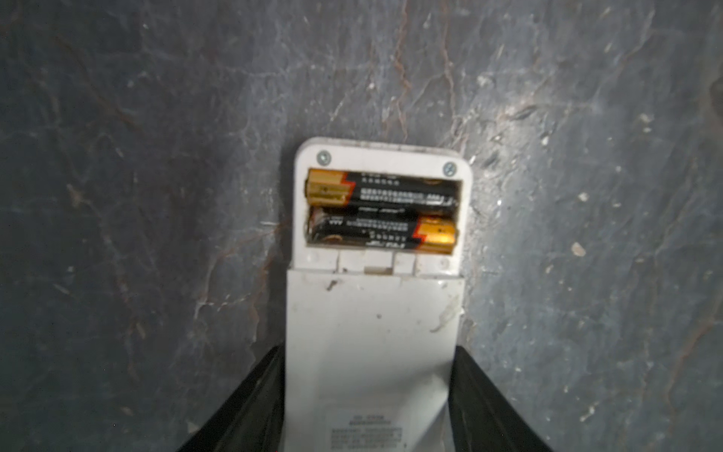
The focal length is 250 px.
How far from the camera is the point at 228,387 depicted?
0.098 metres

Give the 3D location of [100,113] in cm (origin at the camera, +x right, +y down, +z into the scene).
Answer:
(-8.1, -3.0, 7.7)

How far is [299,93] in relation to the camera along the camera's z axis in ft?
0.261

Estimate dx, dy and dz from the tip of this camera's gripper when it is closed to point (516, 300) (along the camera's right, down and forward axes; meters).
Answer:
(0.060, -0.021, 0.005)

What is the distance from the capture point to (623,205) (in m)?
0.095

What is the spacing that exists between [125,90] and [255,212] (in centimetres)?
5.0

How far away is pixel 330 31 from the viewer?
0.252 ft

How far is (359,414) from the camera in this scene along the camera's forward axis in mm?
84

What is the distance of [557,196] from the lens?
0.093 m

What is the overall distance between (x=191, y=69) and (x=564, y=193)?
13.1cm

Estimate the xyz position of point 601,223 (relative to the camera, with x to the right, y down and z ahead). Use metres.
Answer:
(0.089, 0.002, 0.096)

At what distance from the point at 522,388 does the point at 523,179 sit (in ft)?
0.275

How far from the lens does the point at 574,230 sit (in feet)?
0.314

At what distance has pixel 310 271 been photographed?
0.076m

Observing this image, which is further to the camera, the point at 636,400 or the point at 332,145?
the point at 636,400

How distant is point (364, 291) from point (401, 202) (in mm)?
28

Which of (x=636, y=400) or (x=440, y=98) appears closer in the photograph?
(x=440, y=98)

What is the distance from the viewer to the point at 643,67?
0.282 feet

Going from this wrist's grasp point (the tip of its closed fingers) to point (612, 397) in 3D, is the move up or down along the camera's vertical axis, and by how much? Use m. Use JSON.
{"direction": "down", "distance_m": 0.024}

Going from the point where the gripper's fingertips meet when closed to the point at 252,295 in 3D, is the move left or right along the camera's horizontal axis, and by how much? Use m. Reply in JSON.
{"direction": "left", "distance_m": 0.040}

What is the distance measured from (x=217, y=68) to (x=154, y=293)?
0.074m

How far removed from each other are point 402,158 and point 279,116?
41 mm

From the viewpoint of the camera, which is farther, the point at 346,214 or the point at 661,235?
the point at 661,235

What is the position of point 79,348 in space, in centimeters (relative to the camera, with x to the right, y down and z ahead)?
(-10.2, 4.3, 9.0)

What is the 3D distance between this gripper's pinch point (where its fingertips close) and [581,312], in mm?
90
